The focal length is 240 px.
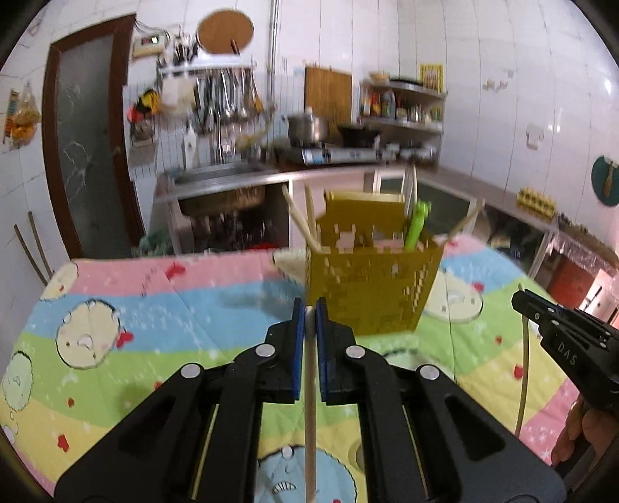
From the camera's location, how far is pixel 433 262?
24.4 cm

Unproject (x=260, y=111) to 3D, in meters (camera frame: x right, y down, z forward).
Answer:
(-0.306, -0.841, 1.304)

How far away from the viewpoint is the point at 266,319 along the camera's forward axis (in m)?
0.305

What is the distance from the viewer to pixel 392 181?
148.6cm

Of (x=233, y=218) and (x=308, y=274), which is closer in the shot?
(x=308, y=274)

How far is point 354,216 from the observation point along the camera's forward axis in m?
0.291

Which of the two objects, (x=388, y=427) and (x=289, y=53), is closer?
(x=388, y=427)

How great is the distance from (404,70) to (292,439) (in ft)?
8.559

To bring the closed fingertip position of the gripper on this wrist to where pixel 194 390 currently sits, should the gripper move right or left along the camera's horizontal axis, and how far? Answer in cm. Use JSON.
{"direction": "left", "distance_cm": 3.1}

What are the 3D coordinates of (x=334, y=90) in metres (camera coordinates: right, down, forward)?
(0.192, -1.188, 1.538)

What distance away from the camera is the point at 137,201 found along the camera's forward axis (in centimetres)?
118.9

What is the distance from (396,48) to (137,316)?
2.683m

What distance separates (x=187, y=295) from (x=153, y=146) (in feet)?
4.145

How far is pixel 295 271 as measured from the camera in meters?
0.392

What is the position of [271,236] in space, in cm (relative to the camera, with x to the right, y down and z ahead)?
(-22.2, -5.9, 140.7)

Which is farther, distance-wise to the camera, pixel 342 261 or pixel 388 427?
pixel 342 261

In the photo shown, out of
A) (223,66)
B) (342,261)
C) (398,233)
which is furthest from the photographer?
(223,66)

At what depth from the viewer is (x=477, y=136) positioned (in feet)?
4.603

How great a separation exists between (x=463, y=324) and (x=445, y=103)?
204.8 cm

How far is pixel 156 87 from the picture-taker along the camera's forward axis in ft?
3.004

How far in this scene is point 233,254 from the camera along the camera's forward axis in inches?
17.07

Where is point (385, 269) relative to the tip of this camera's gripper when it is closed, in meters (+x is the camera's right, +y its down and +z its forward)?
(0.080, -0.011, 0.111)

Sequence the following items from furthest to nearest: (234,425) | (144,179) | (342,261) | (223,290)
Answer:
(144,179)
(223,290)
(342,261)
(234,425)

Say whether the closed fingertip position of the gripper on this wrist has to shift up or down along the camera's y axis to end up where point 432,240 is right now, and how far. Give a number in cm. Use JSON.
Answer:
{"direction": "up", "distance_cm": 4.2}

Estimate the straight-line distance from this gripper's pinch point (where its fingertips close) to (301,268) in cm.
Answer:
26.9

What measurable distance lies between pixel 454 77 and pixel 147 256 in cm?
256.7

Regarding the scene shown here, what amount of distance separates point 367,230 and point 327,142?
1.282 metres
